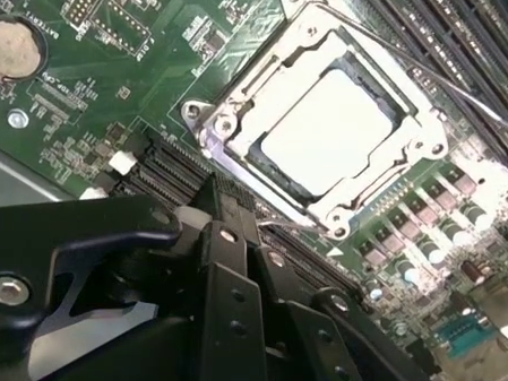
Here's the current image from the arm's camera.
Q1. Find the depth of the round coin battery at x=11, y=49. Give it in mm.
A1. It's 161 mm away.

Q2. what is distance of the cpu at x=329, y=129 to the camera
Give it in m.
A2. 0.183 m from the camera.

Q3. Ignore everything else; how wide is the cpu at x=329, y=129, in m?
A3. It measures about 0.045 m.

